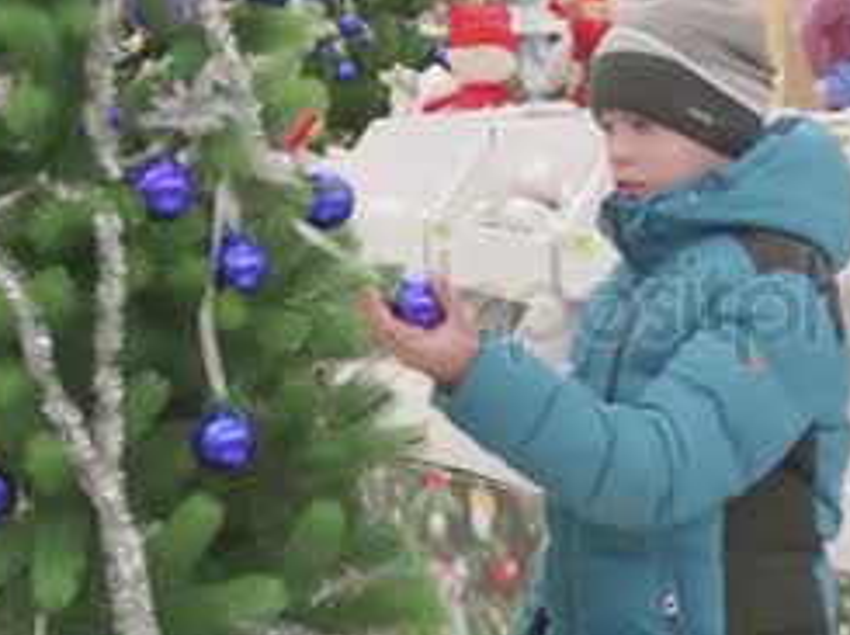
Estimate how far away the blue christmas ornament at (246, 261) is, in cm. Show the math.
Endpoints: (242, 231), (242, 293)
True size ≈ 5.0 cm
Apparent size = 293 - 231 = 62 px
Focal length ≈ 2420 px
Distance = focal length × true size / apparent size = 2420 × 5.0 / 62 = 195.2 cm
